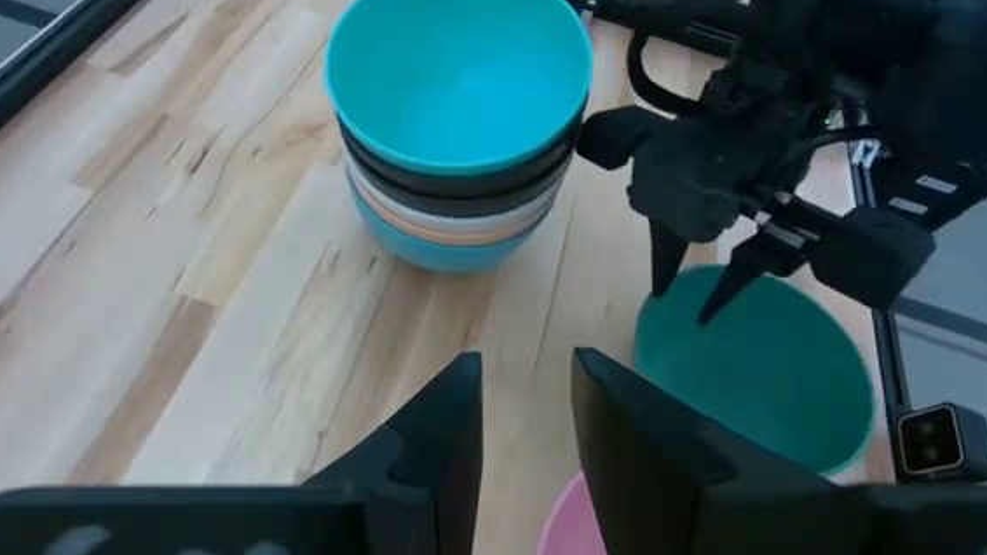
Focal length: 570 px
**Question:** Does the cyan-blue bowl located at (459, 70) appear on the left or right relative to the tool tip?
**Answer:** left

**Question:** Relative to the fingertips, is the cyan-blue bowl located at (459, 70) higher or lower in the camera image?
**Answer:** Higher.

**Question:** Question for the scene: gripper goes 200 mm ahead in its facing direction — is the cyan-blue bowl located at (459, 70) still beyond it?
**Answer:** Yes.

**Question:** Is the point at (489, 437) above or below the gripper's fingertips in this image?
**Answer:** Below.

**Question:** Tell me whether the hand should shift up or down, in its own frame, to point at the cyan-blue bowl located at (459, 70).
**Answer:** Up.

